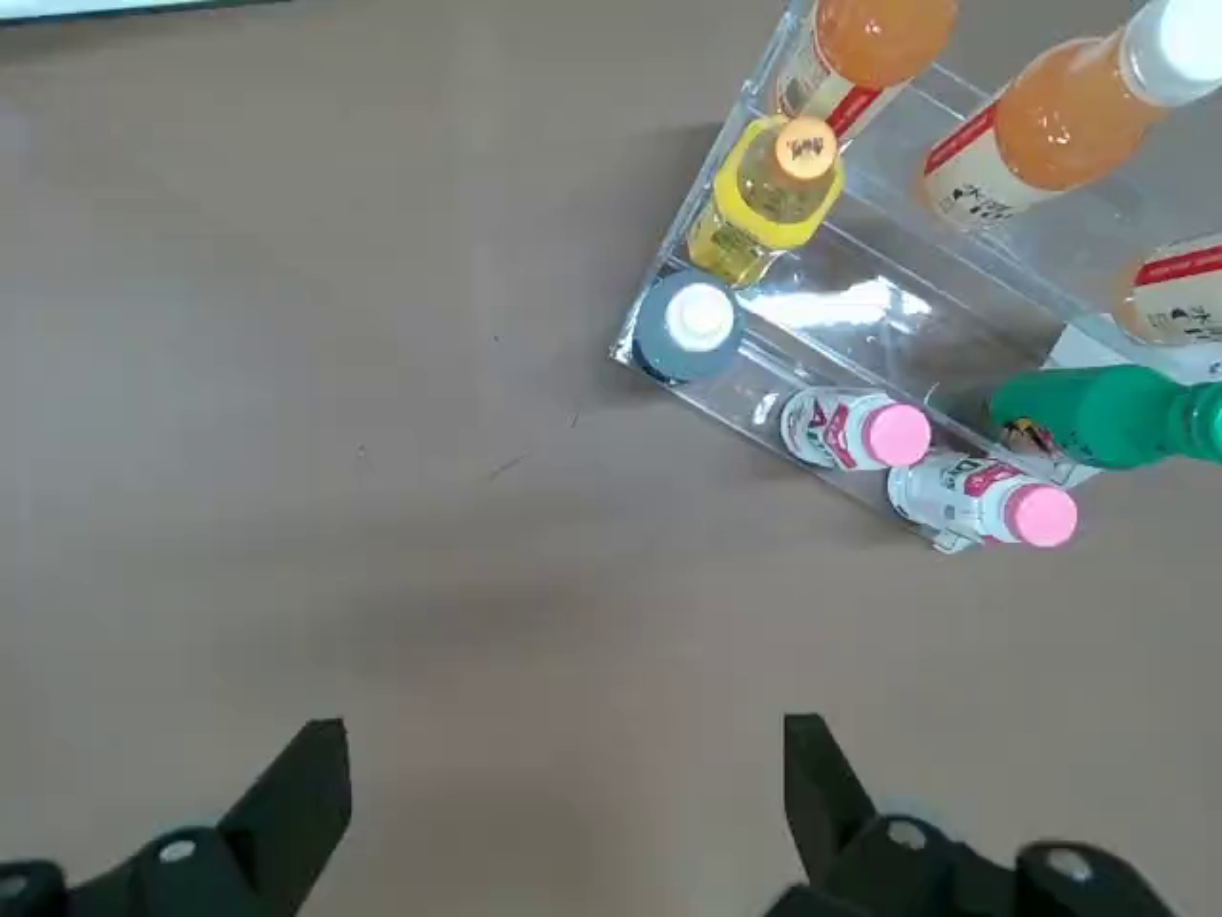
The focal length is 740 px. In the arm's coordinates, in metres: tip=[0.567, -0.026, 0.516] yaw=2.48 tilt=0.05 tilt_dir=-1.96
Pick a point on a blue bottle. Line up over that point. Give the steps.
Blue bottle: at (692, 325)
Spot straight below the gripper: (613, 483)
Offset right in the picture ≈ 0.050 m
Offset up in the picture ≈ 0.114 m
Picture right, in the arm's axes = (cos(yaw), sin(yaw)) = (cos(2.48), sin(2.48)) = (-0.789, 0.614)
Picture up, in the arm's axes = (-sin(yaw), cos(yaw)) = (-0.614, -0.789)
Move = offset right × picture right + offset up × picture up = 0.050 × (-0.789, 0.614) + 0.114 × (-0.614, -0.789) = (-0.109, -0.059) m
Target = tip + move = (0.567, -0.026) + (-0.109, -0.059) = (0.458, -0.085) m
Length of the move = √((-0.109)² + (-0.059)²) = 0.124 m
Lined up before the move (within 0.02 m)? 0.124 ≥ 0.02, so no
